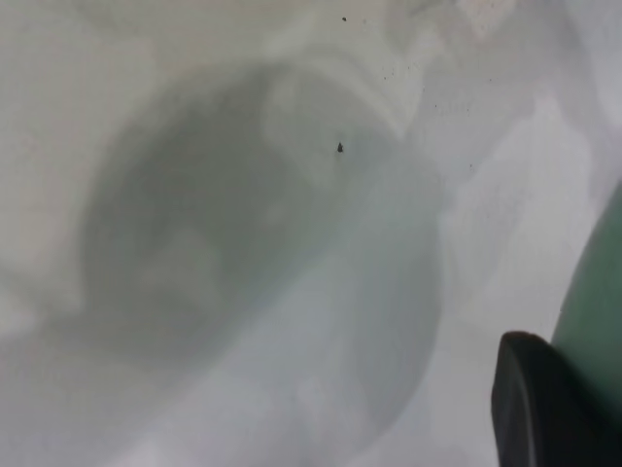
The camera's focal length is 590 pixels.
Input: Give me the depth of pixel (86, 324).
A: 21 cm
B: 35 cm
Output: A
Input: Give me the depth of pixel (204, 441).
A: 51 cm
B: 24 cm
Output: B
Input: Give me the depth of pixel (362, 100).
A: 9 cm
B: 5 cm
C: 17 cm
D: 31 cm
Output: D
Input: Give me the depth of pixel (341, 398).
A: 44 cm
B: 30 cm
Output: B
